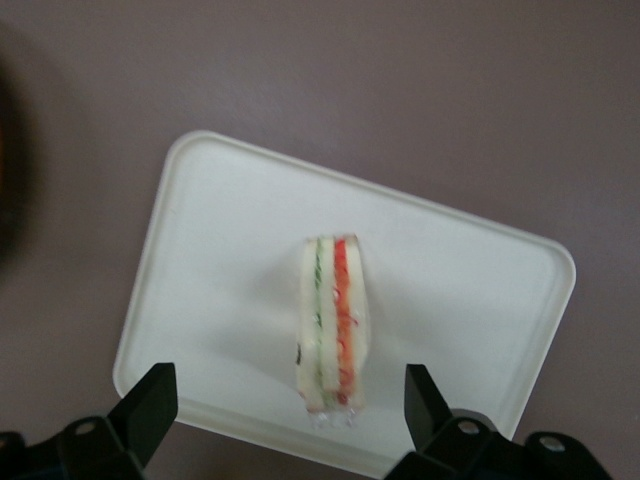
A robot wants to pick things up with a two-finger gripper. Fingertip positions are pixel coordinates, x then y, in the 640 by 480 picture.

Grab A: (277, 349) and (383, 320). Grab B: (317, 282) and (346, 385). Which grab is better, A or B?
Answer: A

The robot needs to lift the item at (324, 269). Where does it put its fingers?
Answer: [[286, 347], [377, 344]]

